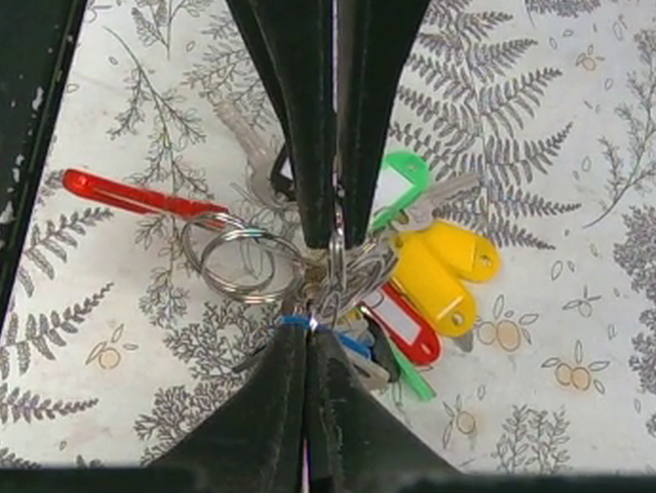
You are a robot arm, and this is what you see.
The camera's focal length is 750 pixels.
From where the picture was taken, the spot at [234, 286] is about twenty-nine centimetres away.
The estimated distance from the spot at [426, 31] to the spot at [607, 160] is eleven centimetres.
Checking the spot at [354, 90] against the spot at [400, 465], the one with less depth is the spot at [400, 465].
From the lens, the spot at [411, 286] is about thirty centimetres away.
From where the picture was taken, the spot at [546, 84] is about thirty-six centimetres away.
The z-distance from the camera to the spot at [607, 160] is thirty-six centimetres.
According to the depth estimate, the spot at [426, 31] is thirty-six centimetres from the camera.
